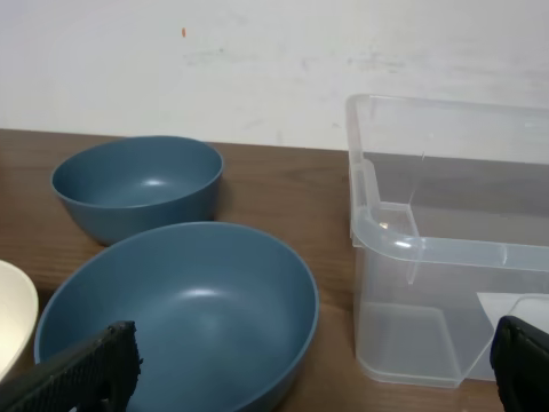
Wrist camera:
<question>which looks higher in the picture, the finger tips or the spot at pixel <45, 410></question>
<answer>the finger tips</answer>
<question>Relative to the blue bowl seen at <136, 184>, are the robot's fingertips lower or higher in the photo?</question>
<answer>lower</answer>
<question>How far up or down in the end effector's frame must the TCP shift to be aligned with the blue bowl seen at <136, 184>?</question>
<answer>down: 10.6 cm</answer>
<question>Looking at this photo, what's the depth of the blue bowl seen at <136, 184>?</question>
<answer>46.1 cm</answer>
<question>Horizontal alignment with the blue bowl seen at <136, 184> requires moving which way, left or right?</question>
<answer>left</answer>
